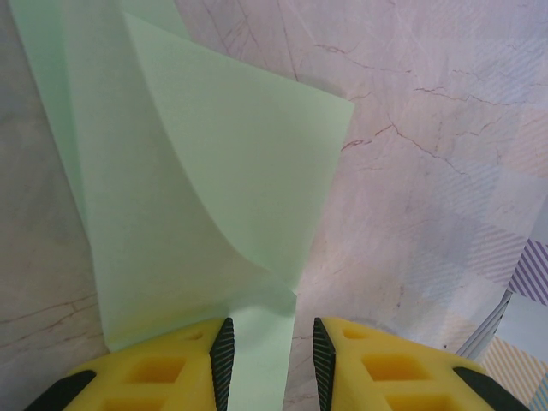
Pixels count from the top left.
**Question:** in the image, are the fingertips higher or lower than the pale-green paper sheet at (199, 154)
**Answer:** In the image, the fingertips appear lower than the pale-green paper sheet at (199, 154).

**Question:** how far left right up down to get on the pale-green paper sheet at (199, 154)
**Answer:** Slide 1.5 cm to the left and 5.2 cm up.

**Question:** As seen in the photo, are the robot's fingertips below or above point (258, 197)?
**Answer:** In the photo, the robot's fingertips are below point (258, 197).

